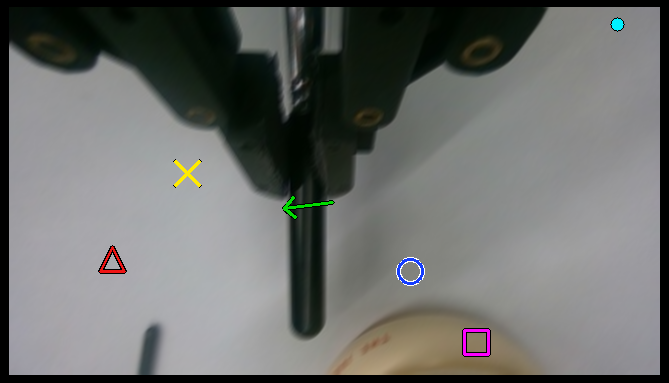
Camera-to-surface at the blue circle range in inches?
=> I'd say 5.8 inches.
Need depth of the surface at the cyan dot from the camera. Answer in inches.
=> Estimated at 4.9 inches.
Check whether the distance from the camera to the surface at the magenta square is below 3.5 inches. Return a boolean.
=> False
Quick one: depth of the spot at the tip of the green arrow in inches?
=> Somewhere near 5.6 inches.
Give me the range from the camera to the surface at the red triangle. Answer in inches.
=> Roughly 5.9 inches from the viewpoint.
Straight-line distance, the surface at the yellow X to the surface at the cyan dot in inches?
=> Straight line: 7.1 inches.
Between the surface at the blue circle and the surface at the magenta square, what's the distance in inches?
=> 1.4 inches or so.
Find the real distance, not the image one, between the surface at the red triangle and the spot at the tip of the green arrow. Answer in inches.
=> roughly 3.3 inches
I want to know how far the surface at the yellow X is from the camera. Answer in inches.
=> Around 5.6 inches.
